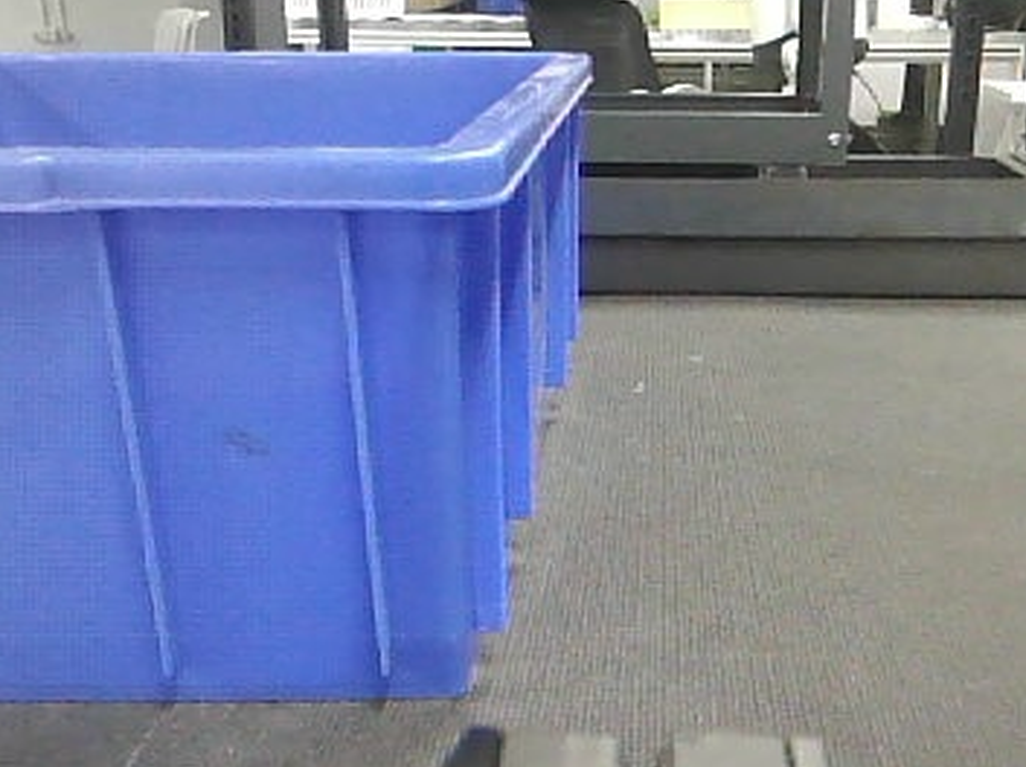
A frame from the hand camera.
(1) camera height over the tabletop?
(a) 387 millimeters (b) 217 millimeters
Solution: b
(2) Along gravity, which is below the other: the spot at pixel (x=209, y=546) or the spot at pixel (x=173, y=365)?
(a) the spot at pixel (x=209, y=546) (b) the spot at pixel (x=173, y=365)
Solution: a
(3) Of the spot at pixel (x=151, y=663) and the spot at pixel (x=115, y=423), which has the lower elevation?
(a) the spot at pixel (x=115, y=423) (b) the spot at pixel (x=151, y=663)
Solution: b
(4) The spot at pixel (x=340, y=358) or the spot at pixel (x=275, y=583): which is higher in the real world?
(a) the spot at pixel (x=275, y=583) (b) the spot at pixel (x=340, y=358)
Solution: b
